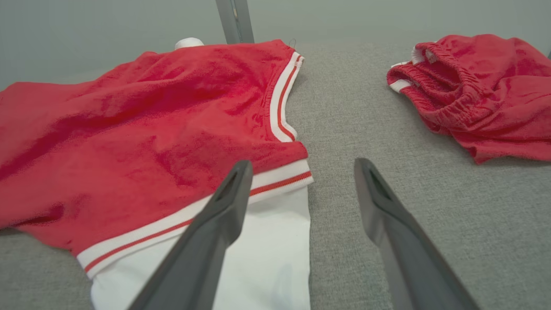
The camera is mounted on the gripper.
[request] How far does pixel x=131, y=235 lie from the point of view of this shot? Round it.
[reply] About 18 cm.
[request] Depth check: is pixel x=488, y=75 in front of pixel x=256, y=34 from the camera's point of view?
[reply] Yes.
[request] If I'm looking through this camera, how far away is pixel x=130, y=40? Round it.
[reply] The depth is 69 cm.
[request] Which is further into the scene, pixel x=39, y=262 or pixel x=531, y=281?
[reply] Pixel x=39, y=262, I'd say.
